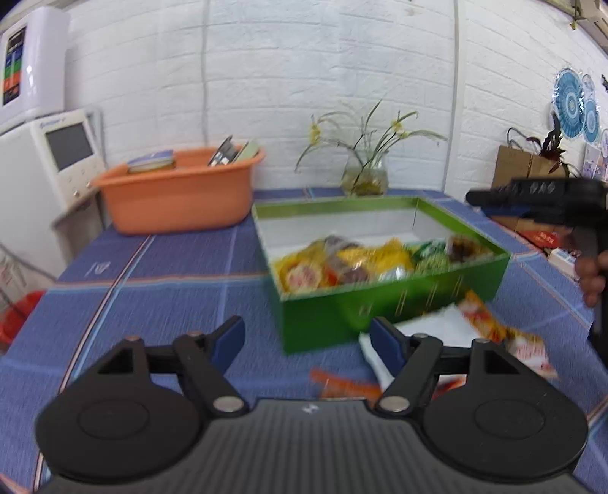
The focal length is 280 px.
(1) Do you have the box in sight? (Y/N)
Solution: Y
(2) depth of pixel (346, 382)
Use centimeters.
Solution: roughly 21 centimetres
